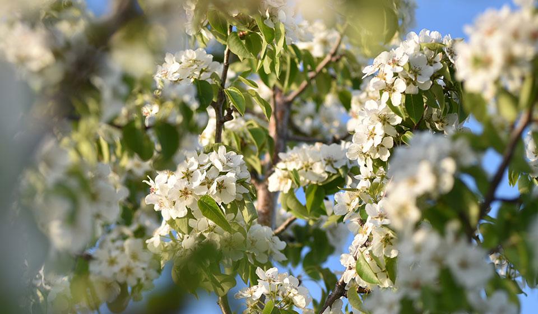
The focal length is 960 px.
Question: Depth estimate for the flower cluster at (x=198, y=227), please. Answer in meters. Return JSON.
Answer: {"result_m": 1.20}

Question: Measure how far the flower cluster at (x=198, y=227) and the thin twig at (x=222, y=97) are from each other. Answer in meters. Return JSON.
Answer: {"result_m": 0.19}

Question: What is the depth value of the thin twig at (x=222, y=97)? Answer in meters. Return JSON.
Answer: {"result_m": 1.29}

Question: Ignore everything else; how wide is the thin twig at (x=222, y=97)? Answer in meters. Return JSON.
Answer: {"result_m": 0.01}

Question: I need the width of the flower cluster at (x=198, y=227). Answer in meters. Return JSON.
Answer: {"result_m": 0.16}

